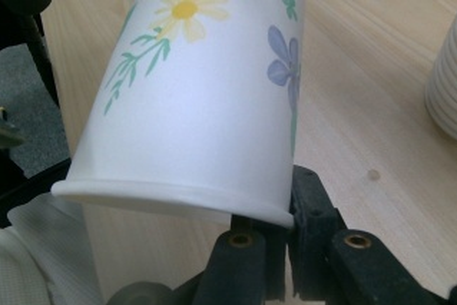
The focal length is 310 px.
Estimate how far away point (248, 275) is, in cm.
5.9
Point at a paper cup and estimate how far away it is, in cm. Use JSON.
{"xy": [184, 153], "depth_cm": 6.7}
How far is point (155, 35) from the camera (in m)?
0.07
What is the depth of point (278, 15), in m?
0.09
